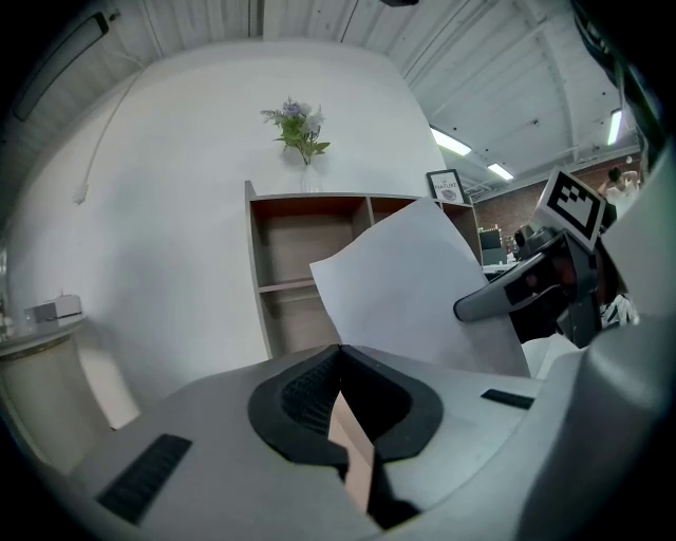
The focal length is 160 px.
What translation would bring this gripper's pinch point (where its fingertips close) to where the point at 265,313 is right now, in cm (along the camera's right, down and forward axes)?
(-18.3, 5.0, 25.0)

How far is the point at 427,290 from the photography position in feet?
0.550

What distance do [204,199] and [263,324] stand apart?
0.435 meters

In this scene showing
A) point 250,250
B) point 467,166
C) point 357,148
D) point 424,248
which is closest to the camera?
point 424,248

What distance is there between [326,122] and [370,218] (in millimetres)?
491

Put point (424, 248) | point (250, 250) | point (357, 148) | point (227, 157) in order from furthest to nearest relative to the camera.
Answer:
1. point (357, 148)
2. point (227, 157)
3. point (250, 250)
4. point (424, 248)

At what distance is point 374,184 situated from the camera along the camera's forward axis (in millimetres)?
561

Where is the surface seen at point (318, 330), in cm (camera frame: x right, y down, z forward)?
(-6.3, 19.4, 49.6)

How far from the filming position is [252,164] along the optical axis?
17.12 inches

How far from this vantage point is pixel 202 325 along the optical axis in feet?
1.287

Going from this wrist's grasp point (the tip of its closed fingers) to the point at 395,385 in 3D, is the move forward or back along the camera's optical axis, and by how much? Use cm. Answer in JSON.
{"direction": "back", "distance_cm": 5.0}

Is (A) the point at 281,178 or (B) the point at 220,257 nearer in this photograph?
(B) the point at 220,257

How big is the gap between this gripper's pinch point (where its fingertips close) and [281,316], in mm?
405

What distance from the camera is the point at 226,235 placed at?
41.9 cm

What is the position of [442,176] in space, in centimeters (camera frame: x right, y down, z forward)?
(49.2, -44.4, 61.5)

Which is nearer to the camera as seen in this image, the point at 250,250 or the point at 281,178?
the point at 250,250

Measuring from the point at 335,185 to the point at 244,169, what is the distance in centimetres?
31.1

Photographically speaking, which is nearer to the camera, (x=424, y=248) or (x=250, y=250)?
(x=424, y=248)

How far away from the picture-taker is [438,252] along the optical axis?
0.561 feet

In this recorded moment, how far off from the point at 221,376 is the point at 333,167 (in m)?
0.621

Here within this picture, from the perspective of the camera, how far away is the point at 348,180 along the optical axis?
0.529 meters

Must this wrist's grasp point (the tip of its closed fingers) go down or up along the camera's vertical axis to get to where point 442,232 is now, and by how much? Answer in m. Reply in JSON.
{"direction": "up", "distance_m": 0.099}

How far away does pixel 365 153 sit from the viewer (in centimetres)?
55.4

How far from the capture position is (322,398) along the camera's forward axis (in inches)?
3.28

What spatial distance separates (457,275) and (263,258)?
1.479 feet

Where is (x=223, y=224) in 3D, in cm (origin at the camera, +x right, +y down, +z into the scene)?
(-34.8, -14.0, 41.4)

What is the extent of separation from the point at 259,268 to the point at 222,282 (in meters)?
0.164
